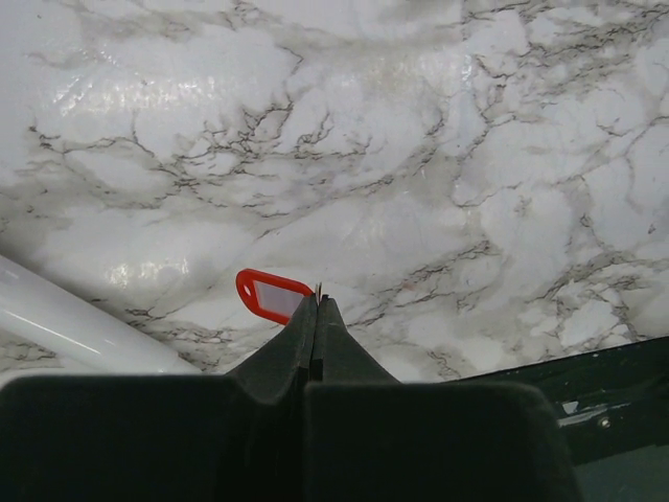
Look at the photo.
Seen from the camera, the point at <114, 197> lies at a depth of 10 inches.
The point at <569, 169> lies at a distance from the point at <114, 197> of about 13 inches.
Checking the point at <569, 169> against the point at <331, 429>, the farther from the camera turns out to be the point at <569, 169>.
Relative to the camera, the point at <514, 300> is deeper than the point at <115, 252> by 3 inches.
In this photo, of the point at <639, 217> and the point at <250, 481>, the one closer to the camera is the point at <250, 481>.
